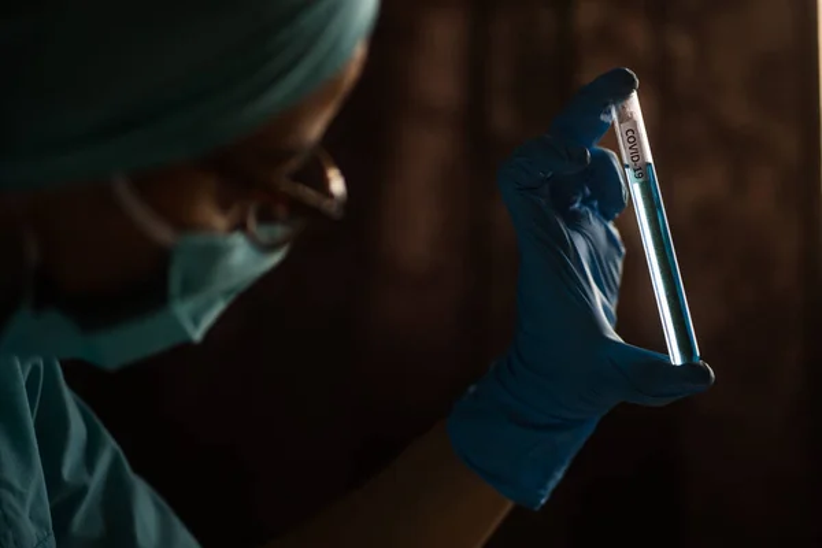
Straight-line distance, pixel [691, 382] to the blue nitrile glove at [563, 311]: 6.9 cm.
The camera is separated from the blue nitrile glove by 53.7 cm.
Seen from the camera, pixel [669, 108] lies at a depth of 74.2 cm.
